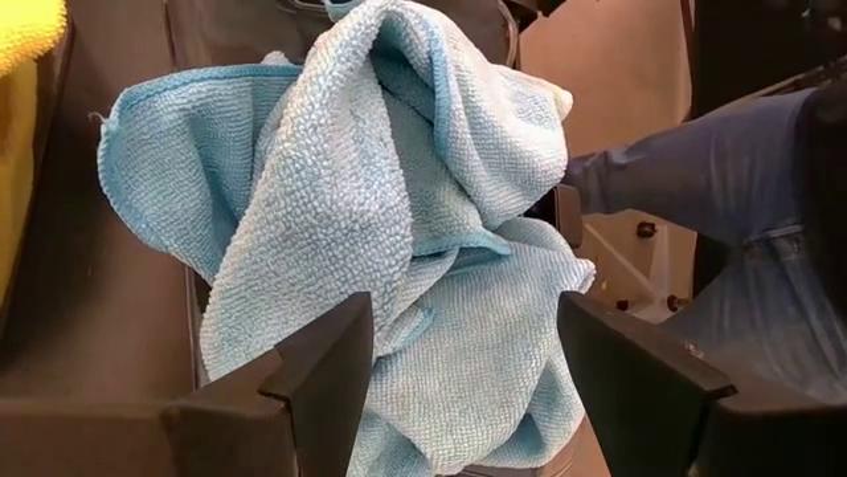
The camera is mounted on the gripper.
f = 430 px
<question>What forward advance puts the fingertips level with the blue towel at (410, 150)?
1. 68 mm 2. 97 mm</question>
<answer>1.</answer>
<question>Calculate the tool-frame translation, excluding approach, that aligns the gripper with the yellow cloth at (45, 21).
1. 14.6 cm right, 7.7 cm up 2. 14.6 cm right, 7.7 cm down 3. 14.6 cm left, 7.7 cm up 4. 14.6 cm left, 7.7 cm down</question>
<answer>3.</answer>
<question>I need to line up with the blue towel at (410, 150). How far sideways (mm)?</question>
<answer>16 mm left.</answer>
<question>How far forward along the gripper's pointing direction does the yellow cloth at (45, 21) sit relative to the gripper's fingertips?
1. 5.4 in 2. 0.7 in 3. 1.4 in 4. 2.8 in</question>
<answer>4.</answer>
